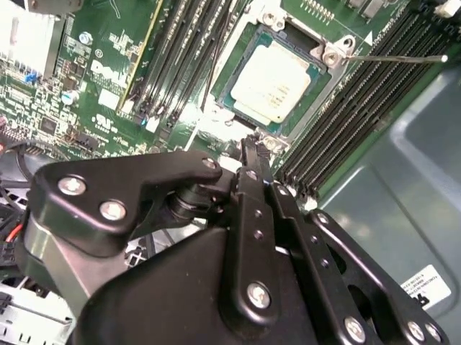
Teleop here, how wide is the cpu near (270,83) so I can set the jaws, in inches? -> Best guess: 1.6 inches.
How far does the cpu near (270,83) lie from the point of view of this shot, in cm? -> Depth: 18.6 centimeters.
